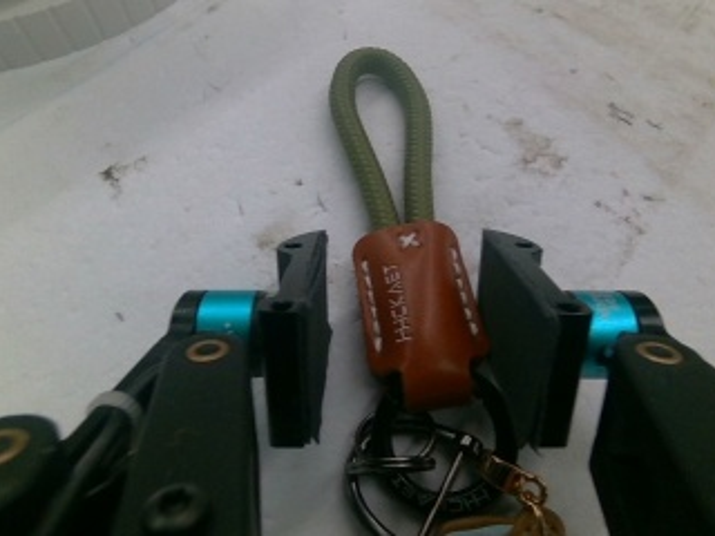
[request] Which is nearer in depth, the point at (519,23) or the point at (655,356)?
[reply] the point at (655,356)
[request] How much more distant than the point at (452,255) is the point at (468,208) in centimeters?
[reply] 2.0 cm
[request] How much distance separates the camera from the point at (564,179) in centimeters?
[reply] 12.8 cm
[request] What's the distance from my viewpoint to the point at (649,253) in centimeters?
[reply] 11.7 cm
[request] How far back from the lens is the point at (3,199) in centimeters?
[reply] 12.8 cm
